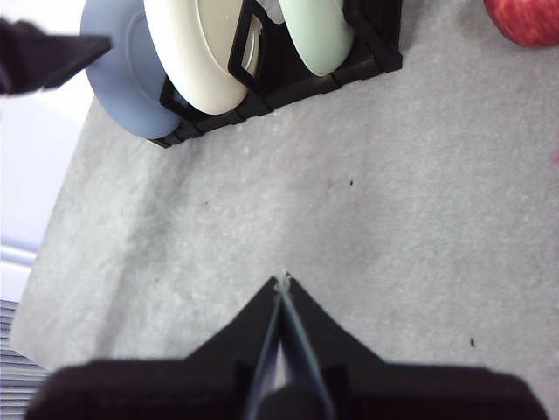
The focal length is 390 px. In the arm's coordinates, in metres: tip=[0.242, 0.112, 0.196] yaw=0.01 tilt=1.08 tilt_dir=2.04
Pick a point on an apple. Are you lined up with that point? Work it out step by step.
Apple: at (528, 22)
Spot straight below the gripper: (465, 364)
Offset right in the image ≈ 0.104 m
Offset up in the image ≈ 0.193 m
Image right, in the arm's axes = (cos(yaw), sin(yaw)) = (cos(0.01), sin(0.01)) = (1.000, 0.010)
Image up, in the arm's axes = (-sin(yaw), cos(yaw)) = (-0.010, 1.000)
Move = offset right × image right + offset up × image up = 0.104 × (1.000, 0.010) + 0.193 × (-0.010, 1.000) = (0.102, 0.194) m
Goal = tip + move = (0.242, 0.112) + (0.102, 0.194) = (0.344, 0.306) m
Distance to move = √(0.102² + 0.194²) = 0.219 m
Lined up (within 0.02 m)? 0.219 ≥ 0.02, so no
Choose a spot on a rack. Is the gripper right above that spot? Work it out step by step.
Rack: at (289, 75)
Spot straight below the gripper: (465, 364)
Offset right in the image ≈ -0.114 m
Offset up in the image ≈ 0.319 m
Image right, in the arm's axes = (cos(yaw), sin(yaw)) = (cos(0.01), sin(0.01)) = (1.000, 0.010)
Image up, in the arm's axes = (-sin(yaw), cos(yaw)) = (-0.010, 1.000)
Move = offset right × image right + offset up × image up = -0.114 × (1.000, 0.010) + 0.319 × (-0.010, 1.000) = (-0.117, 0.318) m
Goal = tip + move = (0.242, 0.112) + (-0.117, 0.318) = (0.125, 0.430) m
Distance to move = √((-0.117)² + 0.318²) = 0.339 m
Lined up (within 0.02 m)? 0.339 ≥ 0.02, so no
